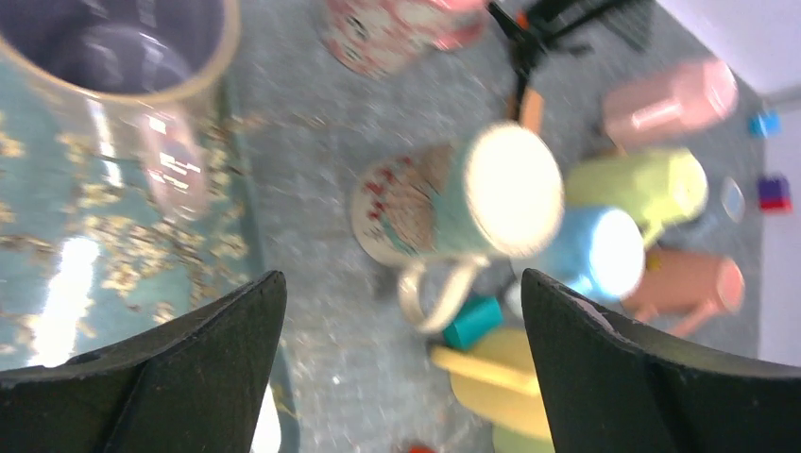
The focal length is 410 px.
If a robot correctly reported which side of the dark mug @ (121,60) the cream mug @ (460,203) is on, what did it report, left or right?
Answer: right
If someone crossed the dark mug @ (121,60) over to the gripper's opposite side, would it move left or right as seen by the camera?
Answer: right
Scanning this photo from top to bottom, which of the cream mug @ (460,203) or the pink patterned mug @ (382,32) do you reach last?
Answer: the cream mug
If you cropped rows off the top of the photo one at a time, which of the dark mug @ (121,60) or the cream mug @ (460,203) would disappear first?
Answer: the dark mug
